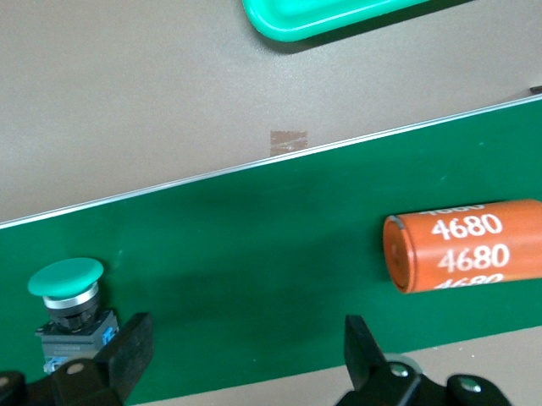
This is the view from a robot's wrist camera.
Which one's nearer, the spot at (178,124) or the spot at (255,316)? The spot at (255,316) is the nearer one.
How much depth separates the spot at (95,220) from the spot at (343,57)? Something like 4.5 cm.
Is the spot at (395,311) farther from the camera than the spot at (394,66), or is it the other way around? That's the spot at (394,66).
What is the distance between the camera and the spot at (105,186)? The camera is 27.2 cm from the spot at (105,186).
